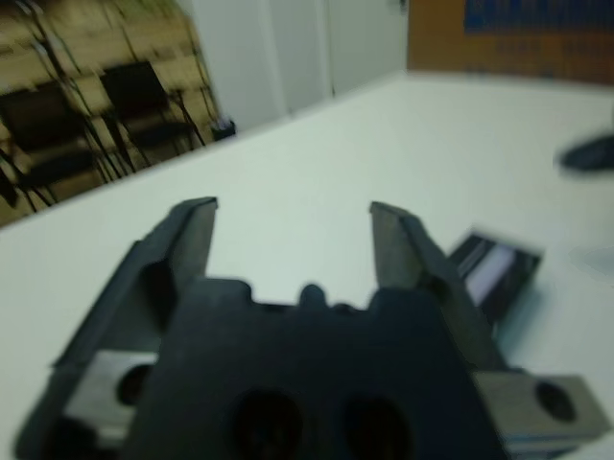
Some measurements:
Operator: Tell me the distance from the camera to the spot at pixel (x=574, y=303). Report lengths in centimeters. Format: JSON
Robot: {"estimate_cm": 20.2}
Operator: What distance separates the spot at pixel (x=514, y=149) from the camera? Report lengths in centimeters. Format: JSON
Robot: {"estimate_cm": 40.4}
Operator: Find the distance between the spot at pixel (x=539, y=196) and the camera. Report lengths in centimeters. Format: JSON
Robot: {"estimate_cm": 30.8}
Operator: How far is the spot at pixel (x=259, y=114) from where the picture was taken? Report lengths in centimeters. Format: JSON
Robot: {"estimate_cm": 300.7}
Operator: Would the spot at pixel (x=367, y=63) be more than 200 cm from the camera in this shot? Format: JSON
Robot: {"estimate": true}
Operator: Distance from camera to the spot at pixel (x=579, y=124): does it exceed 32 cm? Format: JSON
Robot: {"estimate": true}
